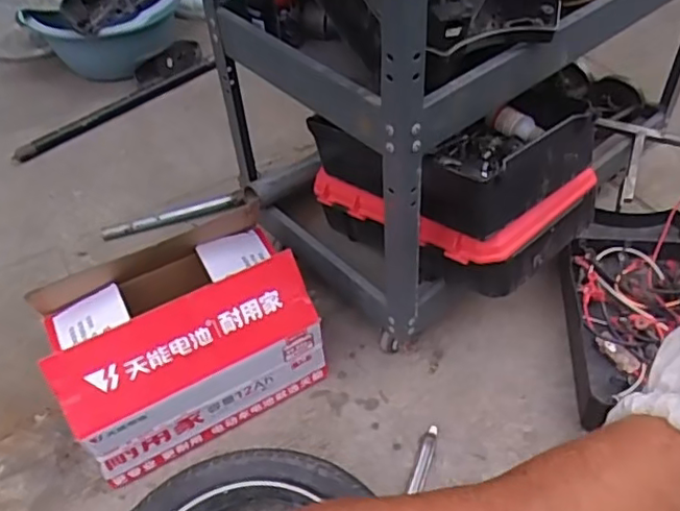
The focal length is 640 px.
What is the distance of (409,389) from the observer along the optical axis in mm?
918

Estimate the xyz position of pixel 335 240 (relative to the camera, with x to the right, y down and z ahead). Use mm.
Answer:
(-7, -24, 1013)

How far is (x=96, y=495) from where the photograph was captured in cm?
84.8

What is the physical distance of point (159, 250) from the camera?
89.1cm

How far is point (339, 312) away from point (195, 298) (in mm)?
287

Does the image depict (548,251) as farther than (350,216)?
No

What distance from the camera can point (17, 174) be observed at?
1.32 meters

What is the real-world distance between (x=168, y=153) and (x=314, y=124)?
554 millimetres

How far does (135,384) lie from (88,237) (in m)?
0.51

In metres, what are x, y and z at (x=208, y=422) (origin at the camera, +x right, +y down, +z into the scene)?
(-0.176, 0.224, 0.861)

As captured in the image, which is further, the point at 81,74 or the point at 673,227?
the point at 81,74

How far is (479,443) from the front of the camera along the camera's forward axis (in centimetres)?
85.3

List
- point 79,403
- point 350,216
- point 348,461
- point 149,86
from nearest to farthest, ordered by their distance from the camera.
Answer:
point 79,403
point 348,461
point 350,216
point 149,86

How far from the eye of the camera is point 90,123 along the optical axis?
1379 mm

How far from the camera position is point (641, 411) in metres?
0.26

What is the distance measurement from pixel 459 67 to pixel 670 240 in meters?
0.57

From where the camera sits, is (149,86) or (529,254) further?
(149,86)

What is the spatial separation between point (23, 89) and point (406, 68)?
126.2 centimetres

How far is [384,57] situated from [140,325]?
42.3cm

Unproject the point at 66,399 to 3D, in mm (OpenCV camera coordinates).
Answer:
(-312, 165, 740)

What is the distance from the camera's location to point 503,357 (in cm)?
94.5

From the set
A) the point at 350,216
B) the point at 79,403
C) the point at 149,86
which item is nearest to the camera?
the point at 79,403

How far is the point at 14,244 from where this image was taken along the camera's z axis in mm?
1183
